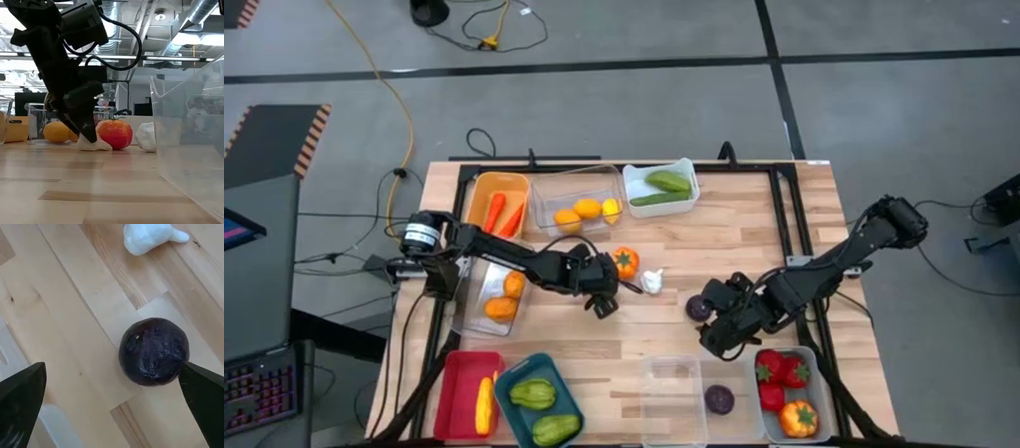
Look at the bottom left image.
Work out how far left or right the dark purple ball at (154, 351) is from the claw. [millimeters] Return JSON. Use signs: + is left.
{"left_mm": -41}
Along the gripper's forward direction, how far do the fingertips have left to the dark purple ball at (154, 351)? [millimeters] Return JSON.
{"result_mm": 64}
